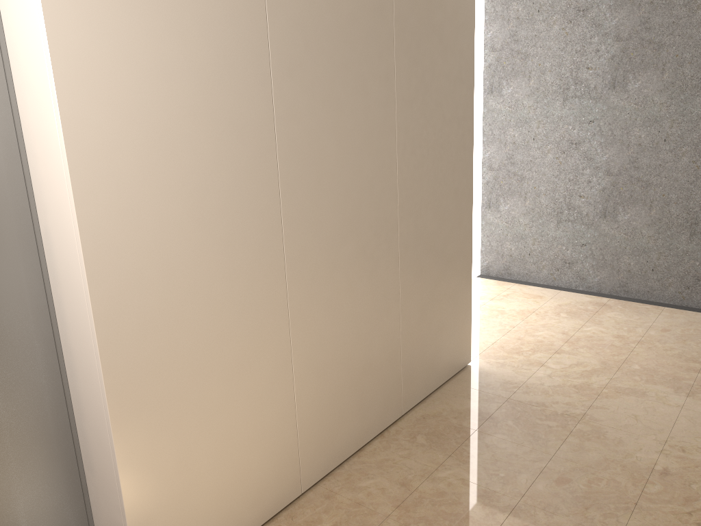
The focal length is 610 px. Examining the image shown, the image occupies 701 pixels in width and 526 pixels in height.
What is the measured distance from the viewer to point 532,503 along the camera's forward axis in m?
2.54

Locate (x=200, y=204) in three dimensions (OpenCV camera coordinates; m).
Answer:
(-0.50, -0.19, 2.00)

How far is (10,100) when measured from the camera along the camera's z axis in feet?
5.61

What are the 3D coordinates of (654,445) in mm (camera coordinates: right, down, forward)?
(1453, 873, 2905)

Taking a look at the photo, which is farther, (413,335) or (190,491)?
(413,335)

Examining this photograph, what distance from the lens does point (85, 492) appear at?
2059 millimetres

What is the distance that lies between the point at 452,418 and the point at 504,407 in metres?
0.31

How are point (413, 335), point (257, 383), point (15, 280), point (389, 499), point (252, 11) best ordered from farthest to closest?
point (413, 335) → point (389, 499) → point (257, 383) → point (252, 11) → point (15, 280)

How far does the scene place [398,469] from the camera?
281cm

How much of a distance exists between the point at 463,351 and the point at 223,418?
1.91m

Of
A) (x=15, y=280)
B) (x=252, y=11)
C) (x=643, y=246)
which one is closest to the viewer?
(x=15, y=280)

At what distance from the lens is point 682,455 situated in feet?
9.24

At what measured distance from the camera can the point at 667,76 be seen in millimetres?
4388

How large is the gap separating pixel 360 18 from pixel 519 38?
2.90m

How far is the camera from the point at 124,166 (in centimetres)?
177

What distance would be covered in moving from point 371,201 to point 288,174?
56cm

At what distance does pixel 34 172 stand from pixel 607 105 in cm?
422

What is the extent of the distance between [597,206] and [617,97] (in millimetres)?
850

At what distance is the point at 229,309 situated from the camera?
2.17 meters

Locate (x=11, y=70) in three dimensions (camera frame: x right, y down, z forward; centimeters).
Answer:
(-95, -54, 170)

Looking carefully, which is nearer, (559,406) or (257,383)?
(257,383)

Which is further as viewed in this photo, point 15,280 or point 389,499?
point 389,499

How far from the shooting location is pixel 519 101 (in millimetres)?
5092
